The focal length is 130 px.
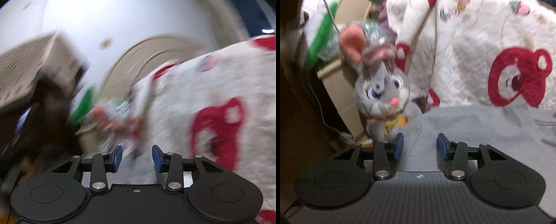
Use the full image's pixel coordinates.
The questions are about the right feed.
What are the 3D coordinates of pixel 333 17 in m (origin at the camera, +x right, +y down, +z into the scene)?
(-0.256, -0.264, 0.246)

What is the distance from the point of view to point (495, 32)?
284 millimetres

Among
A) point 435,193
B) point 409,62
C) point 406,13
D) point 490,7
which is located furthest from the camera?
point 409,62

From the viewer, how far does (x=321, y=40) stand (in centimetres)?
24.7

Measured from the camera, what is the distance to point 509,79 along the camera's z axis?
322mm

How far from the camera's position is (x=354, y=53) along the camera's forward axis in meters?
0.319

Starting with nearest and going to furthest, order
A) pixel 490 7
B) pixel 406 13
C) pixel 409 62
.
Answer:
1. pixel 490 7
2. pixel 406 13
3. pixel 409 62

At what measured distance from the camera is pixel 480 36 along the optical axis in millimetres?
313

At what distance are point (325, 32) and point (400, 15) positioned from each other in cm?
31.0

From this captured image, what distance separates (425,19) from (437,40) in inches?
4.05

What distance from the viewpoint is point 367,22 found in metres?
0.438

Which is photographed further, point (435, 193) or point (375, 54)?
point (375, 54)

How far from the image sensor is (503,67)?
0.316 metres

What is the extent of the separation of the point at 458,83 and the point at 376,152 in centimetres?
40.3

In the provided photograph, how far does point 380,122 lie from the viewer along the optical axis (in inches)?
15.51

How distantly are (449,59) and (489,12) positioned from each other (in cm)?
21.1

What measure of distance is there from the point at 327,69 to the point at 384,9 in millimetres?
390

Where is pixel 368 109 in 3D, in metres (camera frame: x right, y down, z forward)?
(-0.155, 0.009, 0.374)

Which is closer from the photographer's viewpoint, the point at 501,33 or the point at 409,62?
the point at 501,33

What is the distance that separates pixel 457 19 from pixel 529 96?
0.330m

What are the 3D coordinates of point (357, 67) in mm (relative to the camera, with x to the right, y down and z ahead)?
(-189, -119, 351)

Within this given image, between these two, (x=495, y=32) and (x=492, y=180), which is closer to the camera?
(x=492, y=180)

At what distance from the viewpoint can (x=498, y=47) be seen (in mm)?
295
